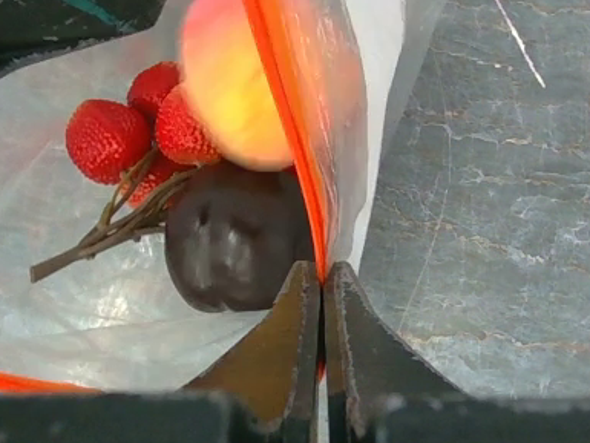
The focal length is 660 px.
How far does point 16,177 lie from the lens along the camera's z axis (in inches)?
15.34

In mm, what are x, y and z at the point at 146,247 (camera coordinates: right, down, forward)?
(-83, 14, 379)

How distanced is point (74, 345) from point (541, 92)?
0.972 feet

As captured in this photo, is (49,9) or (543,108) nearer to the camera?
(49,9)

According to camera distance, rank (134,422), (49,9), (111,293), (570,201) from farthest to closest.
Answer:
(111,293) → (570,201) → (49,9) → (134,422)

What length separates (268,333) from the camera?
10.1 centimetres

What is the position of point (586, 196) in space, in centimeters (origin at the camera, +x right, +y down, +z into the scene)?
(15.8, -1.3, 35.0)

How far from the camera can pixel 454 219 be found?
1.177 ft

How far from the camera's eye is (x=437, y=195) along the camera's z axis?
1.181ft

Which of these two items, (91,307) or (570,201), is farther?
(91,307)

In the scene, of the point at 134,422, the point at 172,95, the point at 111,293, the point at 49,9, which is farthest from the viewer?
the point at 111,293

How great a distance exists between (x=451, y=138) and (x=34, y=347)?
10.31 inches

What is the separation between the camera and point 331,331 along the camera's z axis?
0.344 ft

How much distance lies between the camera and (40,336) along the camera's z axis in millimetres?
385

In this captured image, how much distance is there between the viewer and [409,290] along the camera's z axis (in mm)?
360

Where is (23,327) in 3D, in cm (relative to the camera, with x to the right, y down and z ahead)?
(-15.3, 6.0, 38.6)

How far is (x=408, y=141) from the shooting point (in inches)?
14.28

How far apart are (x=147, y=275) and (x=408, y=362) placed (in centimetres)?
30.5

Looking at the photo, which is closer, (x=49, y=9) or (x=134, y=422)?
(x=134, y=422)

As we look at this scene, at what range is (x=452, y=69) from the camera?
1.184ft

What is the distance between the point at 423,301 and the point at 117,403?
0.335 metres

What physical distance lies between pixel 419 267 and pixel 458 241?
0.026 m

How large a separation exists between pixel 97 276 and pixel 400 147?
18.5 cm
